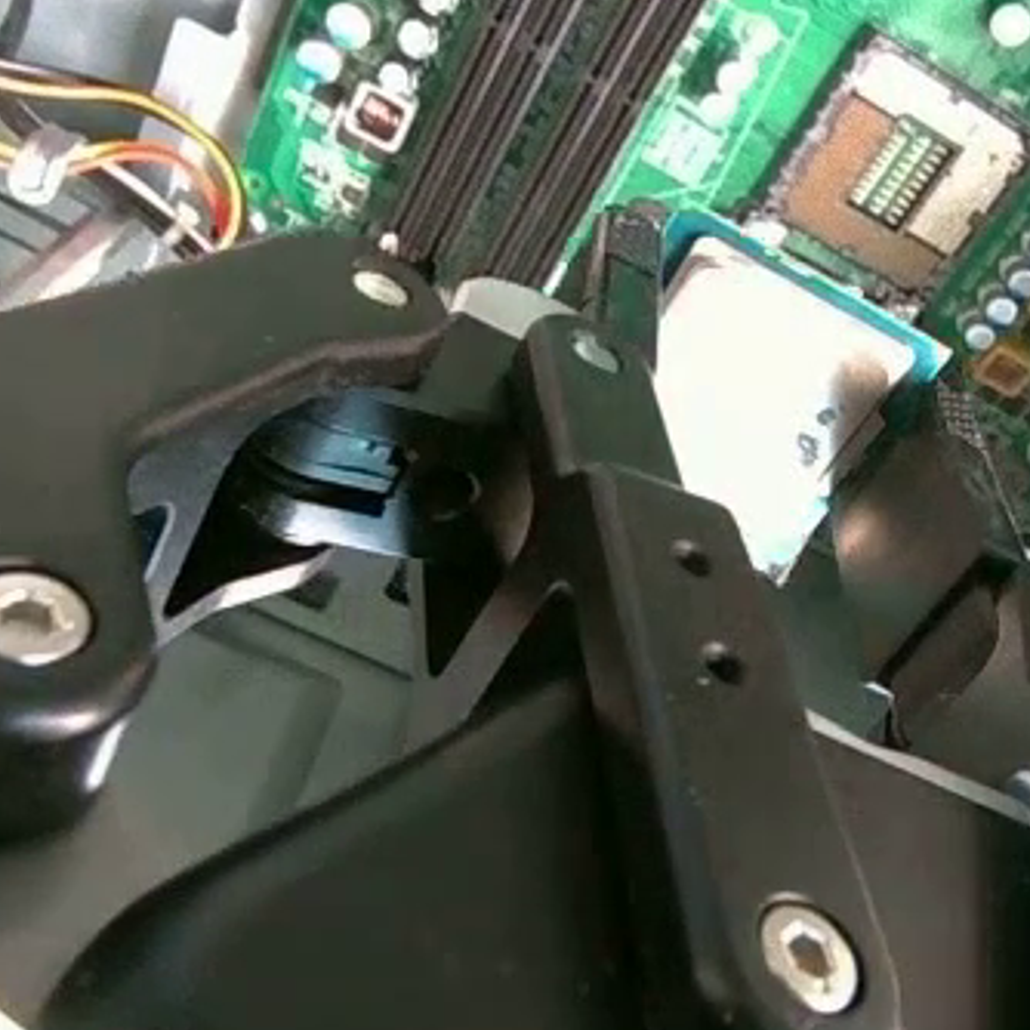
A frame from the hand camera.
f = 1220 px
grip width for the open socket ... 4.0 centimeters
depth to the open socket ... 24.3 centimeters
range the cpu near x=769, y=380 to the open socket near x=911, y=161 ... 11.2 centimeters
